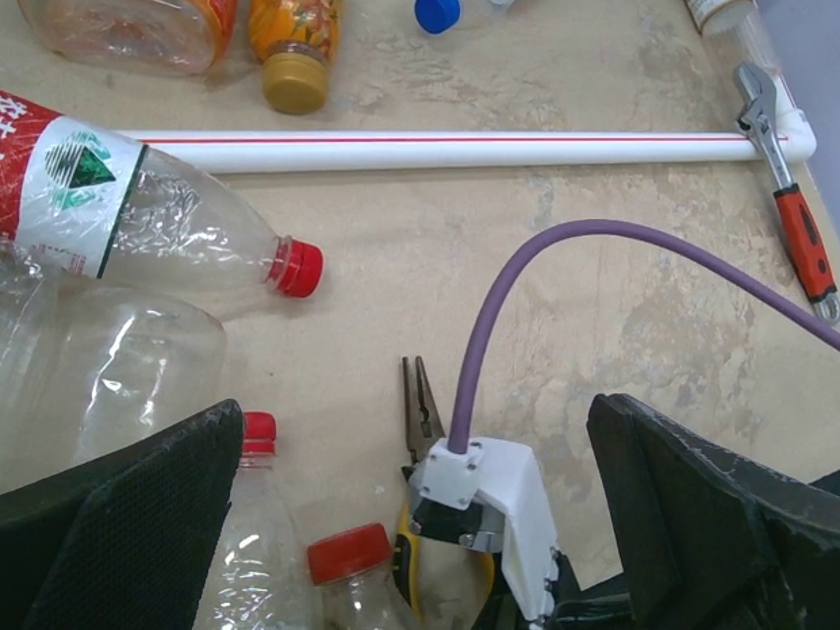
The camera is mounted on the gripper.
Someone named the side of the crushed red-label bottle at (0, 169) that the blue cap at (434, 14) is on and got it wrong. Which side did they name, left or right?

left

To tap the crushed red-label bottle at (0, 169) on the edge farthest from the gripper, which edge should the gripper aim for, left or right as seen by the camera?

left

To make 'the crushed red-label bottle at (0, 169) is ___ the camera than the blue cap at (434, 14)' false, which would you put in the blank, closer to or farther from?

farther from

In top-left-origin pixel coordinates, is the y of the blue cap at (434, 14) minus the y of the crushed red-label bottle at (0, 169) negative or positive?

negative

